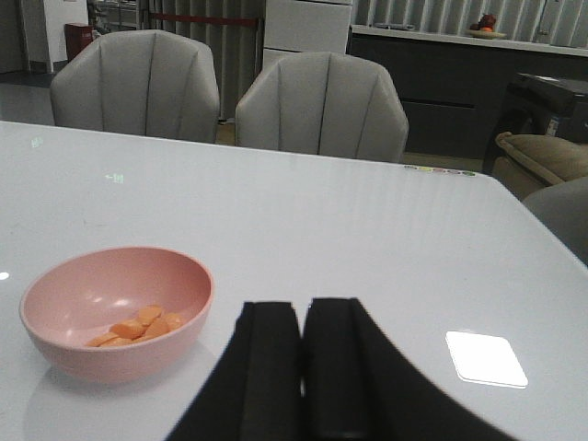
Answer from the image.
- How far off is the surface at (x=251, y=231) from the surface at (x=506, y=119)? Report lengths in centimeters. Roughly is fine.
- 158 cm.
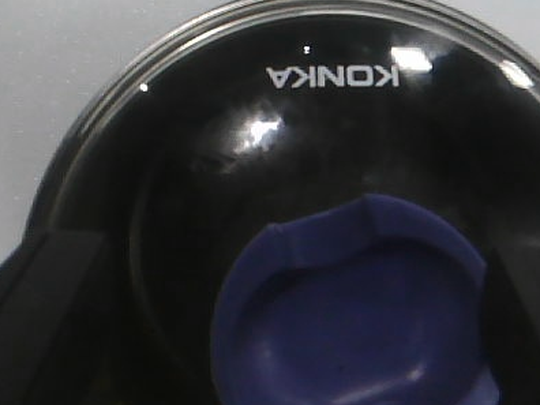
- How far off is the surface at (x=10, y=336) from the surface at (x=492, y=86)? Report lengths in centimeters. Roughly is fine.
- 14 cm.
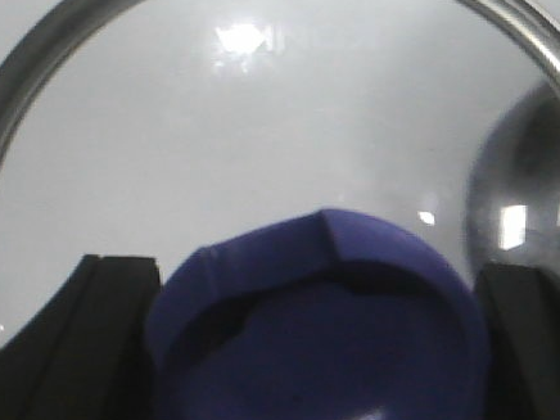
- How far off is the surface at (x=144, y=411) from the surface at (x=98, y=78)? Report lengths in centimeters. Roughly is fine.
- 26 cm.
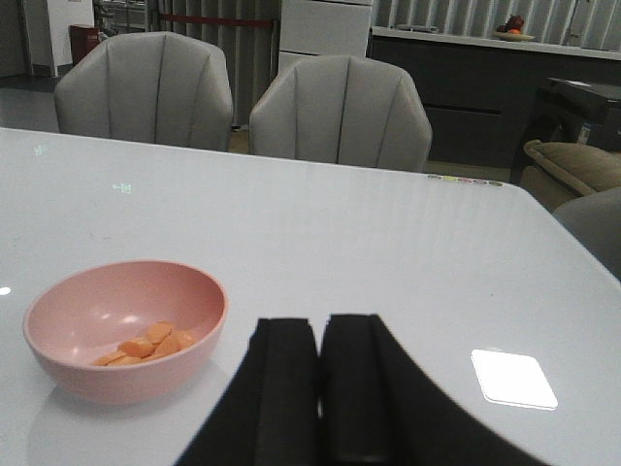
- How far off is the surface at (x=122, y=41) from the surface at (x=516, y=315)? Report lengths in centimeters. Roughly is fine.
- 121 cm.
